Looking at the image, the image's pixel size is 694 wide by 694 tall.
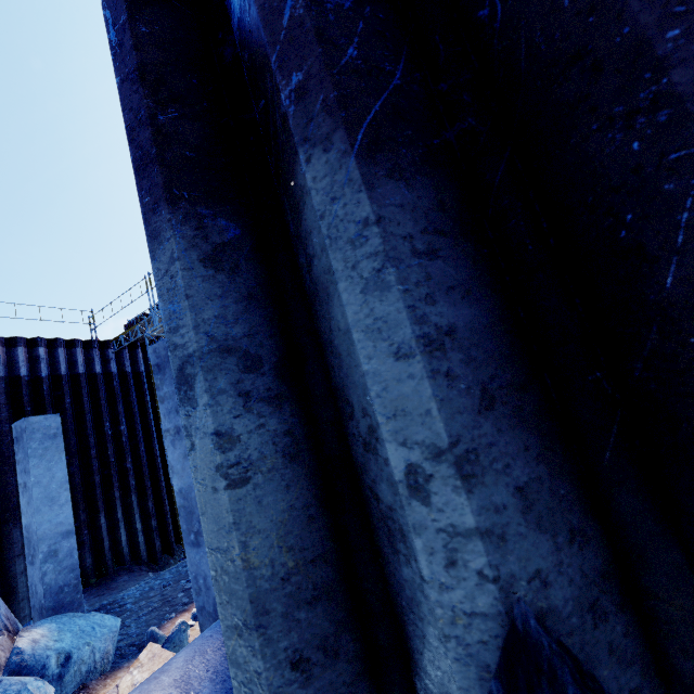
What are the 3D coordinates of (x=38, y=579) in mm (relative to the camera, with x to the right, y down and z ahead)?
(-5883, 4436, 6617)

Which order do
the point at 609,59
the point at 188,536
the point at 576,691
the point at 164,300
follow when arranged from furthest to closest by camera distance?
the point at 188,536, the point at 164,300, the point at 609,59, the point at 576,691

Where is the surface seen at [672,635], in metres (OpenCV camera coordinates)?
(0.48, 0.42, 0.51)

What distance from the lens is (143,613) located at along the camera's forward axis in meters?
7.03

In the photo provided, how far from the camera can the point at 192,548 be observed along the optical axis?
4.57m

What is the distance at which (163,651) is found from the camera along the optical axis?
452 centimetres

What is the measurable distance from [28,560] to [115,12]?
9.59 metres

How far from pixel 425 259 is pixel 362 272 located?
0.11 metres

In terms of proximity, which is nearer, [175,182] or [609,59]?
[609,59]

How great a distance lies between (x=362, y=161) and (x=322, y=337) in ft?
1.19

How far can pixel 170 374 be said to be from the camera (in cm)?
488

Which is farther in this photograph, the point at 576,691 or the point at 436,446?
the point at 436,446

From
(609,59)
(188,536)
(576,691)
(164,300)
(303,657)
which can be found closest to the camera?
(576,691)

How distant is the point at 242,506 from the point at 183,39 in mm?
1293

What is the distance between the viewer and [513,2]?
1.88 ft

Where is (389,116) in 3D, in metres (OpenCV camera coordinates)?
(0.08, -0.44, 0.66)

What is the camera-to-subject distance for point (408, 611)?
637 millimetres

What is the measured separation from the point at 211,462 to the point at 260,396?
18cm

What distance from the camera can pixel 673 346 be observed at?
467mm

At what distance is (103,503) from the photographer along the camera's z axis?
10.9 m

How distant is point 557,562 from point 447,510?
18 centimetres

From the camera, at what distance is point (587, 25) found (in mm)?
484

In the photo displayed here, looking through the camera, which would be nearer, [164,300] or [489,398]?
[489,398]
